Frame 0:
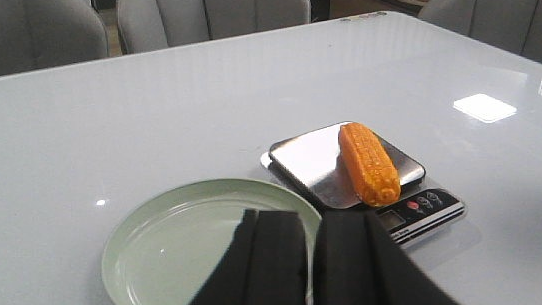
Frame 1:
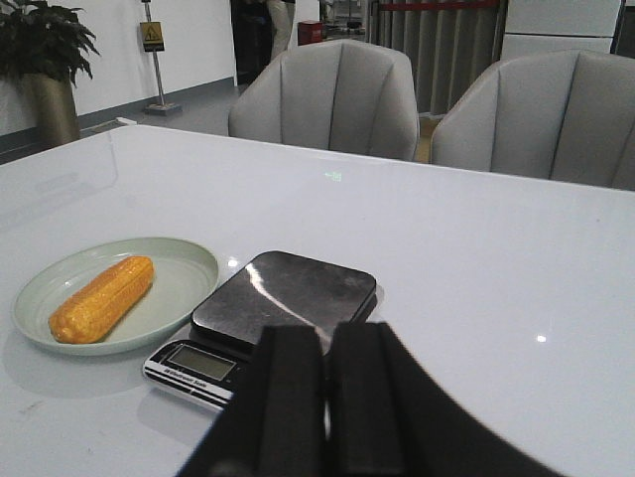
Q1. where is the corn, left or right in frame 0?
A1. right

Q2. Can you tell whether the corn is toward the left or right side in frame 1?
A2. left

